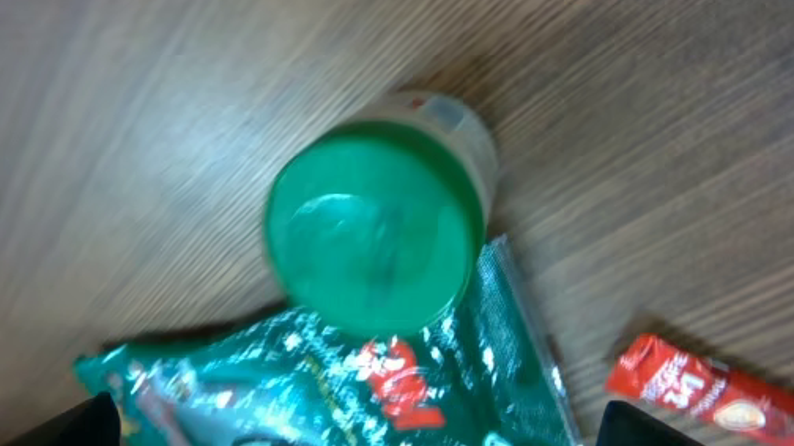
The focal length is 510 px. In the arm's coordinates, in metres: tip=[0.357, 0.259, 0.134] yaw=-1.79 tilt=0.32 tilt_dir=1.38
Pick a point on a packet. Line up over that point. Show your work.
Packet: at (287, 410)
Going straight down, the gripper lands at: (425, 272)
Offset right in the image ≈ -0.085 m
Offset up in the image ≈ -0.142 m
Image right, in the arm's axes = (cos(yaw), sin(yaw)) = (cos(-1.79), sin(-1.79)) = (-0.217, -0.976)
Image up, in the arm's axes = (-sin(yaw), cos(yaw)) = (0.976, -0.217)
Move = offset right · image right + offset up · image up = -0.085 · (-0.217, -0.976) + (-0.142) · (0.976, -0.217) = (-0.120, 0.114) m
New position = tip + move = (0.357, 0.259) + (-0.120, 0.114) = (0.237, 0.373) m
Length of the move = √((-0.120)² + 0.114²) = 0.166 m
Already lined up (within 0.02 m)? 0.166 ≥ 0.02, so no
